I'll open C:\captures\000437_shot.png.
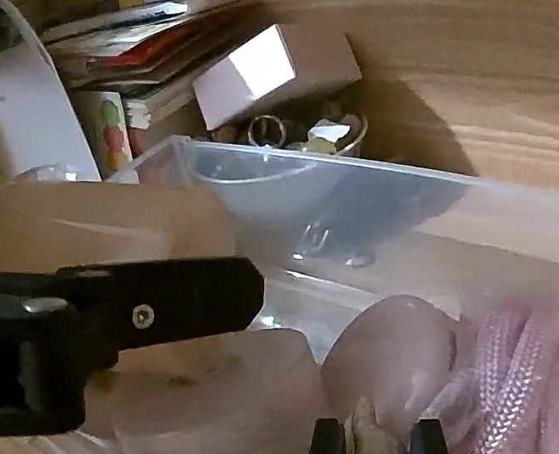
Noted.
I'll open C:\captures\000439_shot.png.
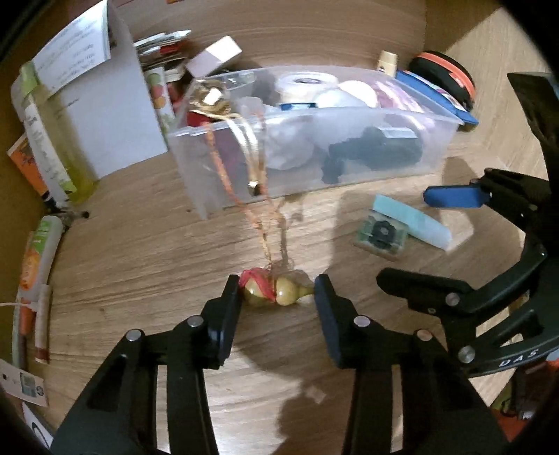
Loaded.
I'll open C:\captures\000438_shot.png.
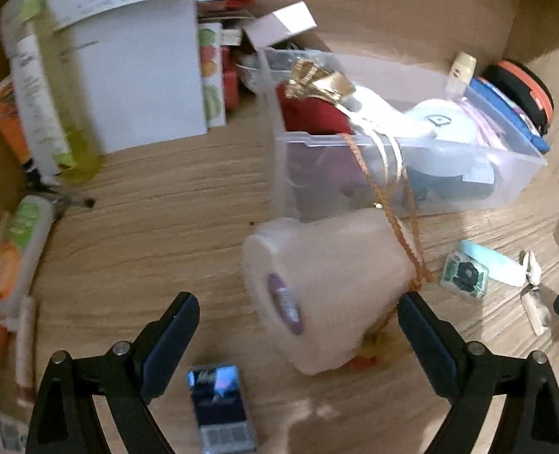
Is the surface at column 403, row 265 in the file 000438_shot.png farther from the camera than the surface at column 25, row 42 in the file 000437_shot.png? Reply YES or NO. NO.
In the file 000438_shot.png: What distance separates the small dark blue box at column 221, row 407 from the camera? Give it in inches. Approx. 3.8 inches.
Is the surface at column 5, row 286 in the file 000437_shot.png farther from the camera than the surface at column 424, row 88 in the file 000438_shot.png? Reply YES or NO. NO.
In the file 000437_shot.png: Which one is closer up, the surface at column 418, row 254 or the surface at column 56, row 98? The surface at column 418, row 254.
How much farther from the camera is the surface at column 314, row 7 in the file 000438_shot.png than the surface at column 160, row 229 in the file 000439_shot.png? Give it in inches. 3.1 inches.
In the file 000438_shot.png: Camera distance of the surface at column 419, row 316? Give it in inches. Approx. 3.3 inches.
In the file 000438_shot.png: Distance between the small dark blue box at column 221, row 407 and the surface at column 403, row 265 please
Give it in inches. Approx. 4.2 inches.
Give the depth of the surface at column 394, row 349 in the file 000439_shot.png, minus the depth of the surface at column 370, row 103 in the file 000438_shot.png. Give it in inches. -2.7 inches.
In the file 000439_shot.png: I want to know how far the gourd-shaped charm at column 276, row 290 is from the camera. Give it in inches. Approx. 4.4 inches.
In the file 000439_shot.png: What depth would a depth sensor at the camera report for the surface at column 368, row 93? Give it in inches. Approx. 7.5 inches.
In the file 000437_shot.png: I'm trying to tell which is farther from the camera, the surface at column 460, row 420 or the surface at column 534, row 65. The surface at column 534, row 65.
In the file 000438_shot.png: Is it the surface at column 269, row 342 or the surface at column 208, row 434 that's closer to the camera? The surface at column 208, row 434.
